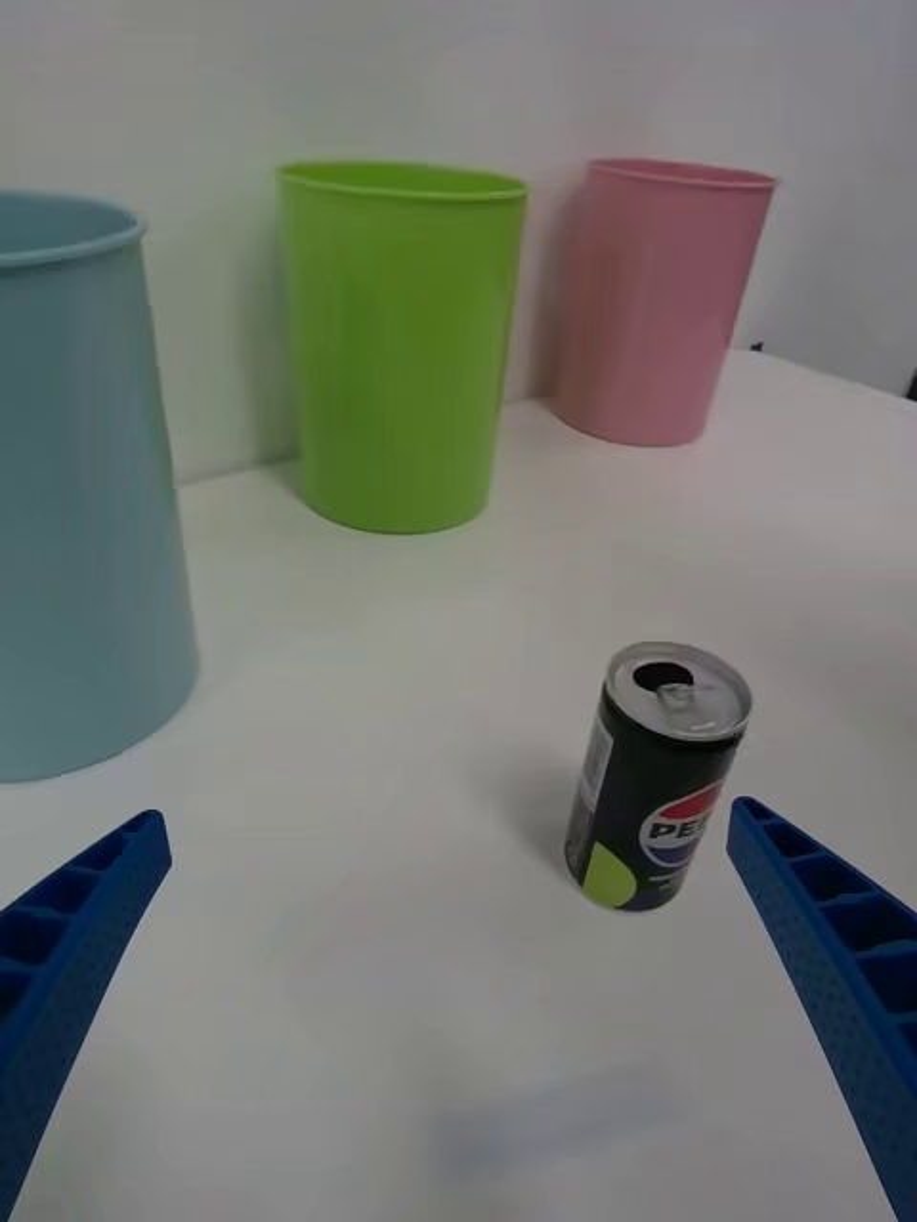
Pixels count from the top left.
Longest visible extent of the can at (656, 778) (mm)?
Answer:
112 mm.
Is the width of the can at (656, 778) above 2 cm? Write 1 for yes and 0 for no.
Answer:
1
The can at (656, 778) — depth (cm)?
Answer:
26.3 cm.
